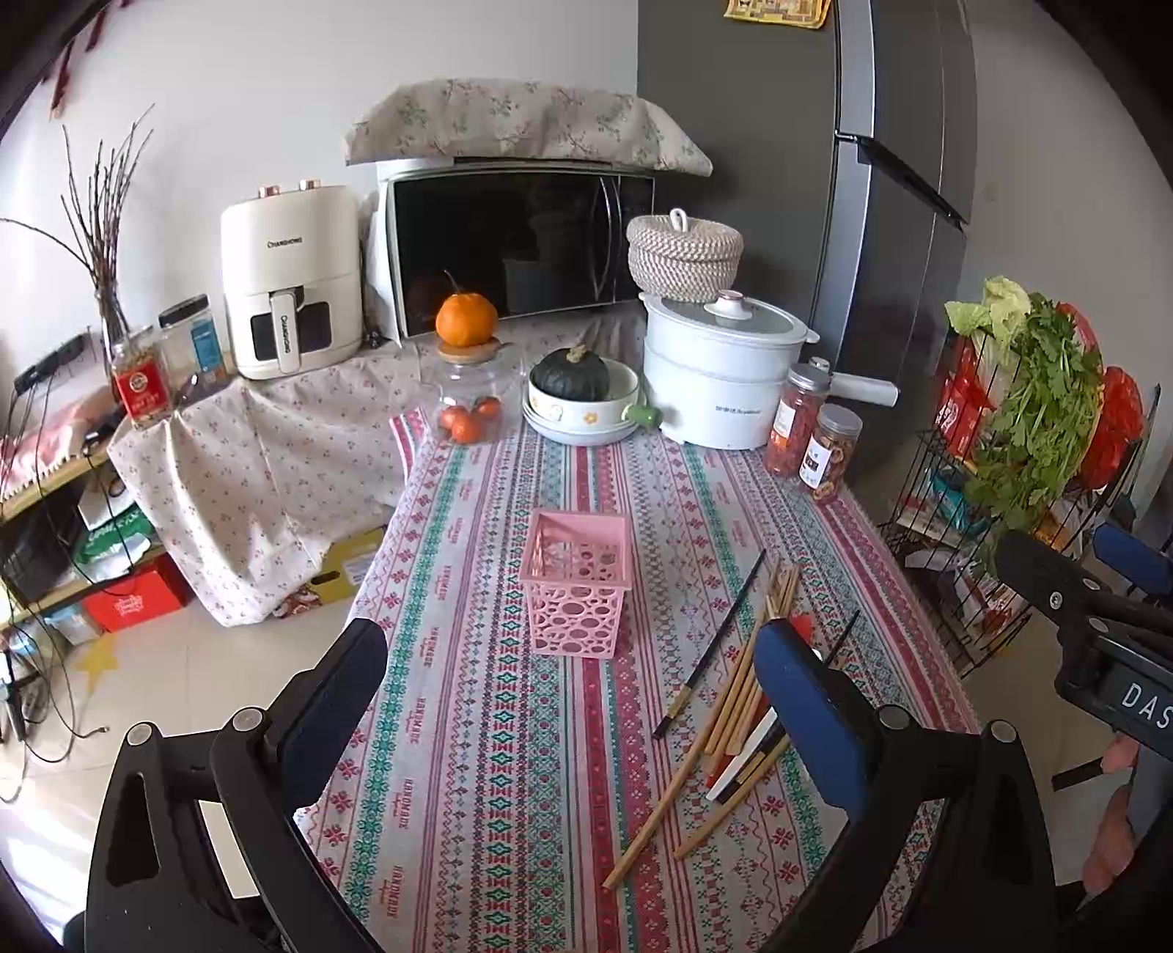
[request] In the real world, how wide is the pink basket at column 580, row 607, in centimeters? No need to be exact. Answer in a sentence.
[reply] To grasp the pink basket at column 580, row 607, the gripper must open about 7 centimeters.
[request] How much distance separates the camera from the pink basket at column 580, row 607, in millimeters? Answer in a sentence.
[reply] The pink basket at column 580, row 607 has a depth from the camera of 320 millimeters.
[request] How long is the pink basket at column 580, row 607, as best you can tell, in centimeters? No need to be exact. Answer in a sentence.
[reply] At full length, the pink basket at column 580, row 607 measures close to 12 centimeters.
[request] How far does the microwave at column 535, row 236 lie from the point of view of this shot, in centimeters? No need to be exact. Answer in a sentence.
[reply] The estimated depth of the microwave at column 535, row 236 from the camera is 62 centimeters.
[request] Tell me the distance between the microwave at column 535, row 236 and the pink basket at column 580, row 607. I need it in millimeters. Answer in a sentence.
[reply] As the crow flies, the microwave at column 535, row 236 to the pink basket at column 580, row 607 is 579 millimeters.
